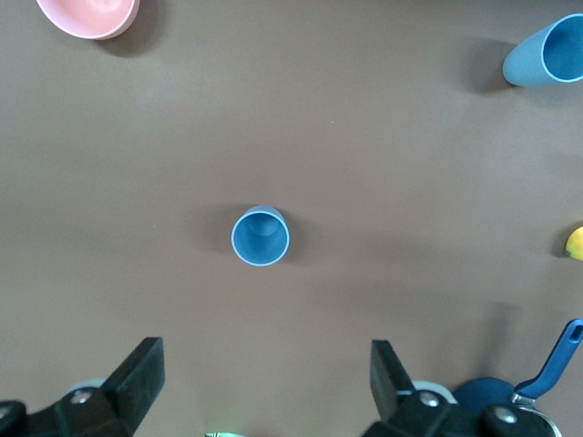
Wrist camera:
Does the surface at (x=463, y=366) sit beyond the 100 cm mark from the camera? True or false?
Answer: false
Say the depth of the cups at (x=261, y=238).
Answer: 57.8 cm
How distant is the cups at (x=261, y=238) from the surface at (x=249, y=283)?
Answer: 8.9 cm
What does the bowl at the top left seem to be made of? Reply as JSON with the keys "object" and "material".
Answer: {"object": "bowl", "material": "plastic"}
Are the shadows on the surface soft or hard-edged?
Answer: Soft and diffuse
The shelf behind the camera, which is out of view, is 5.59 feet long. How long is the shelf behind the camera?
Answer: The shelf behind the camera is 5.59 feet long.
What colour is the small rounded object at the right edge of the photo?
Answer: Yellow with some green
